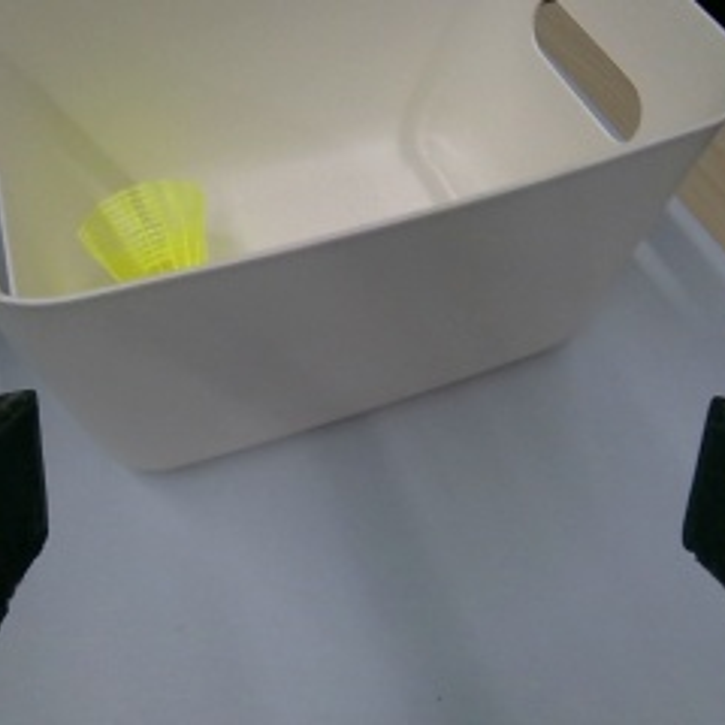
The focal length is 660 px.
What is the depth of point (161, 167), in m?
0.359
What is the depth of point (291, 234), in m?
0.359
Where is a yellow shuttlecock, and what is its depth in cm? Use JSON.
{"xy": [146, 225], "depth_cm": 33.0}
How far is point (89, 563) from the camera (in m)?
0.276
